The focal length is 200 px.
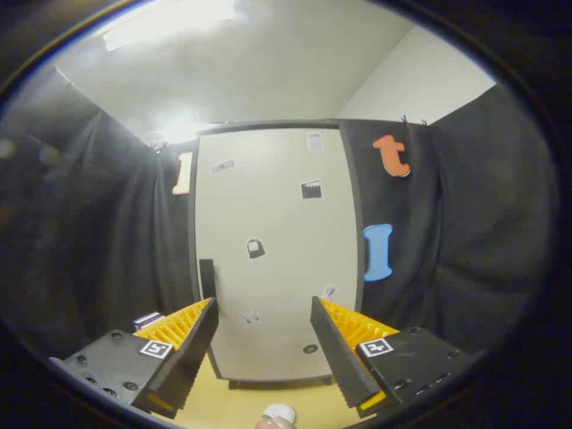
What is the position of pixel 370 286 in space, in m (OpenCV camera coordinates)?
(0.401, 0.374, 0.790)

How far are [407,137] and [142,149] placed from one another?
1.449 meters

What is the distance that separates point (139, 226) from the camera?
813 mm

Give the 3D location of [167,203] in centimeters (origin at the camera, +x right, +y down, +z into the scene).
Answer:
(-68.9, -8.1, 99.5)

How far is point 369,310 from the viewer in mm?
778

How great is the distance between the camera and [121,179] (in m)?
0.694

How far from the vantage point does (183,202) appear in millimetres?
995

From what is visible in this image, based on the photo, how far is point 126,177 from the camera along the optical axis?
734 mm

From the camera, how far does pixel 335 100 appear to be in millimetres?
1727

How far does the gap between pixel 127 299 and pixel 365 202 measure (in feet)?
4.027

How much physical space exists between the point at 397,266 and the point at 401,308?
269 millimetres

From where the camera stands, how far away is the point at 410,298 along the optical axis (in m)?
0.735

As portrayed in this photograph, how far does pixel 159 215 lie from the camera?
0.967 m

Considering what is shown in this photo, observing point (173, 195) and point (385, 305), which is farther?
point (173, 195)

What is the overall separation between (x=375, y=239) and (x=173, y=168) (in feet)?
3.957

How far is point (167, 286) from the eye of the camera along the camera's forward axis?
2.952ft

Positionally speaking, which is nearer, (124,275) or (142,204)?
(124,275)

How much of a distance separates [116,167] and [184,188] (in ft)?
1.420

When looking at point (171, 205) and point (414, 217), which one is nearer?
point (414, 217)

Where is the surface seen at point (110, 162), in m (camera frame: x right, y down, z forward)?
(-0.816, -0.301, 0.607)

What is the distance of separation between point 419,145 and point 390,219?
476mm
